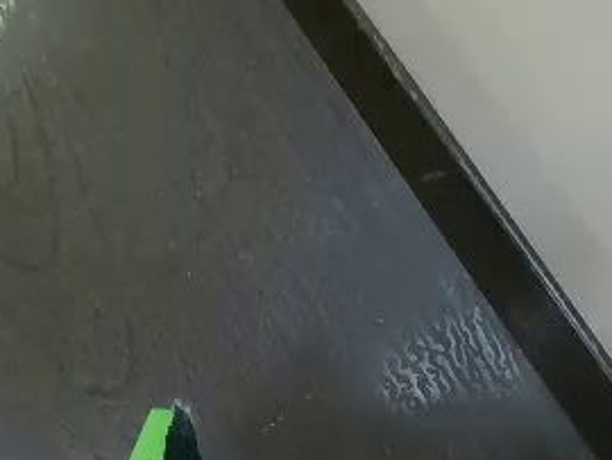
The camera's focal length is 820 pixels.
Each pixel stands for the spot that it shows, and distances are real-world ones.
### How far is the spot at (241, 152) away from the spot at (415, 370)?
Just about 86 millimetres.

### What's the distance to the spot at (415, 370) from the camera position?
Its depth is about 238 millimetres.

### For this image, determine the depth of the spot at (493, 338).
Roughly 232 millimetres.

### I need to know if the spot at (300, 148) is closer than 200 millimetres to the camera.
no

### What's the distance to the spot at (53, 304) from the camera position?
About 270 millimetres.

